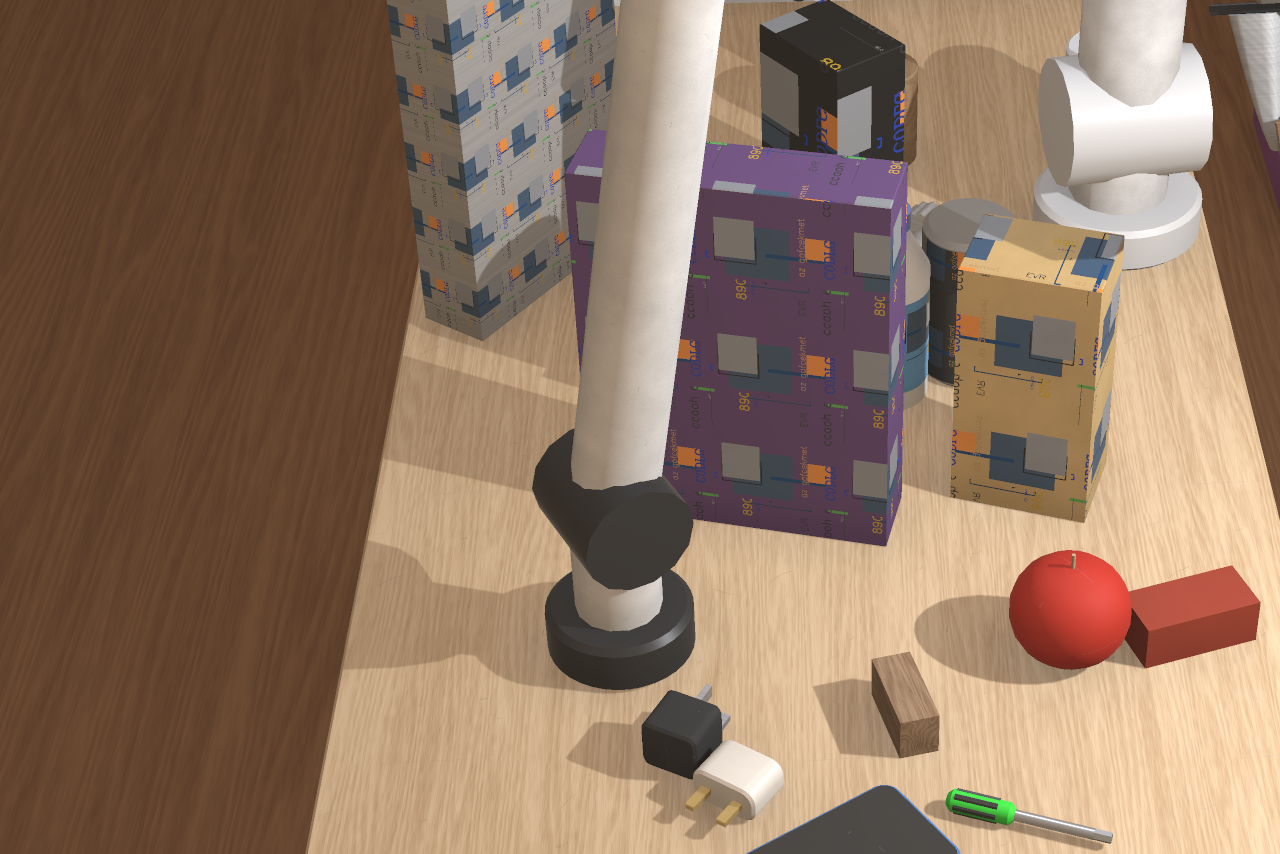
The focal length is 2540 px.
The charger at (736, 782) or pixel (1220, 110): which one is nearer the camera? Reply in plain English. Answer: Comparing the charger at (736, 782) with pixel (1220, 110), the nearer to the camera is the charger at (736, 782).
How much distance separates the camera from pixel (349, 723)? Give it in meters. Reply in plain English. Answer: Pixel (349, 723) lies at roughly 1.56 m from the camera.
Estimate the distance that separates the charger at (736, 782) and the block at (1191, 616). Give it in meters. Reply in plain English. Answer: Between the charger at (736, 782) and the block at (1191, 616), the distance is 0.31 m.
What's the range from the camera to the block at (1191, 616)? Give it in meters. Reply in plain English. Answer: The block at (1191, 616) has a depth from the camera of 1.56 m.
Taking 5 m as the threshold, is pixel (47, 133) beyond it from the camera? Reply YES or NO. Answer: NO
checking depth order, pixel (13, 193) or pixel (1003, 221) nearer the camera? Reply in plain English. Answer: The nearer to the camera, of pixel (13, 193) and pixel (1003, 221), is pixel (1003, 221).
Camera-to-pixel (364, 176) range? Give it in meters. Reply in plain English. Answer: Along the camera's viewing axis, pixel (364, 176) is 3.52 m out.
